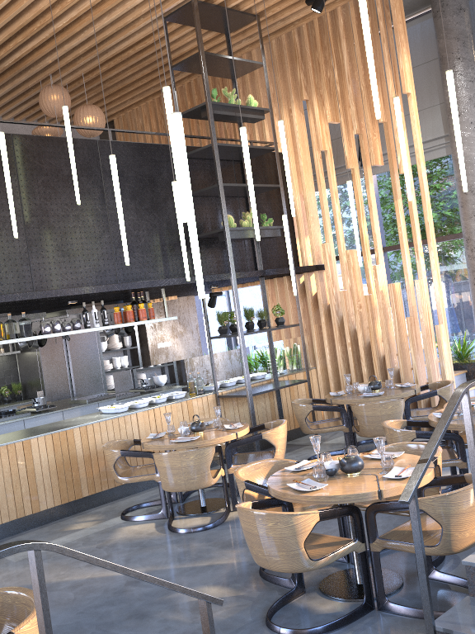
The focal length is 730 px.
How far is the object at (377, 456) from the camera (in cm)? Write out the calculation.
Opposite edges: (360, 454), (400, 455)
True size ≈ 28.6 cm
Size in pixels = √((400 - 360)² + (455 - 454)²) = 40 px
Distance from the camera = focal length × true size / size in pixels = 730 × 28.6 / 40 = 522.0 cm
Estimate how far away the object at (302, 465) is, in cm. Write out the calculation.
Opposite edges: (284, 469), (317, 461)
True size ≈ 24.2 cm
Size in pixels = √((317 - 284)² + (469 - 461)²) = 34 px
Distance from the camera = focal length × true size / size in pixels = 730 × 24.2 / 34 = 519.6 cm
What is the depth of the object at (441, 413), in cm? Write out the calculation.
Opposite edges: (430, 414), (459, 414)
True size ≈ 24.9 cm
Size in pixels = 459 - 430 = 29 px
Distance from the camera = focal length × true size / size in pixels = 730 × 24.9 / 29 = 626.8 cm
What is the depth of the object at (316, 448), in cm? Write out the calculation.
Opposite edges: (318, 434), (318, 460)
True size ≈ 17.7 cm
Size in pixels = 460 - 434 = 26 px
Distance from the camera = focal length × true size / size in pixels = 730 × 17.7 / 26 = 497.0 cm
